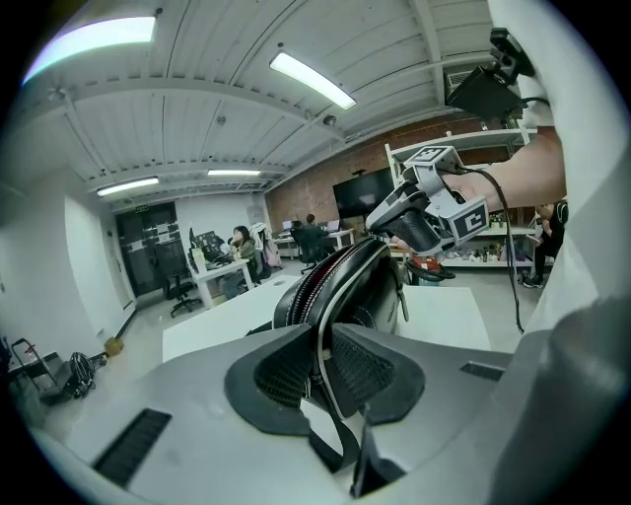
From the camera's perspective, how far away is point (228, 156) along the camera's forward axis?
2575 mm

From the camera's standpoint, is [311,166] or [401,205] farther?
[311,166]

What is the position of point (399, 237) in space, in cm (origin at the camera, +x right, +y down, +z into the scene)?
(11.8, -2.6, 20.7)

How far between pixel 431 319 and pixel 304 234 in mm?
2580

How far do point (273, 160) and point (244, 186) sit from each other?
1525 millimetres

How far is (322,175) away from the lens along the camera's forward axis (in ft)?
11.178

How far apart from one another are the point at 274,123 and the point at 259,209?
3.154 meters

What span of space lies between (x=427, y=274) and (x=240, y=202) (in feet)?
16.749

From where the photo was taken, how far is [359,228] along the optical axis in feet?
10.404

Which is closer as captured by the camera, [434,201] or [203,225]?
[434,201]

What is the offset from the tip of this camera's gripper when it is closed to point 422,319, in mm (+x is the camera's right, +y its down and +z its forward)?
(212, 86, 163)

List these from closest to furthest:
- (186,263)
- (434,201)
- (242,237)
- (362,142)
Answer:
(434,201)
(242,237)
(362,142)
(186,263)

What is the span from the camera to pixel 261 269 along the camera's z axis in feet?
6.905

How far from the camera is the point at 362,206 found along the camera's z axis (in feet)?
8.659

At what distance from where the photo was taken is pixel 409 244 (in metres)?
0.199

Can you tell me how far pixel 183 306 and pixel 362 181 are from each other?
4.076 metres

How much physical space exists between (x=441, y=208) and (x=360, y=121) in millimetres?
3379

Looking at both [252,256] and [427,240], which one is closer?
[427,240]

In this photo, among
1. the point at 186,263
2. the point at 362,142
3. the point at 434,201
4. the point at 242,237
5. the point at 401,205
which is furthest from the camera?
the point at 186,263

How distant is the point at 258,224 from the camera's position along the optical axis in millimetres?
2104

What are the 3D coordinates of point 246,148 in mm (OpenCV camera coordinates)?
(-1510, -2187, 2529)

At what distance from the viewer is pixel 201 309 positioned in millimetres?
2133

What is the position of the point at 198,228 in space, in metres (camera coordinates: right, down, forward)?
(-3.399, -0.733, 3.490)

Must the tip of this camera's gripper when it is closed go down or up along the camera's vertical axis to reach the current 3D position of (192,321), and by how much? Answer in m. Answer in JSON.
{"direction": "down", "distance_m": 0.193}

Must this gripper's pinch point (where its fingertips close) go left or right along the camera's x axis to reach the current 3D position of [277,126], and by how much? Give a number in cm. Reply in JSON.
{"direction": "left", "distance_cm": 76.1}

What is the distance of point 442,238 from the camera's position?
161 millimetres

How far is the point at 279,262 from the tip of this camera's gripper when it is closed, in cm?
436.8
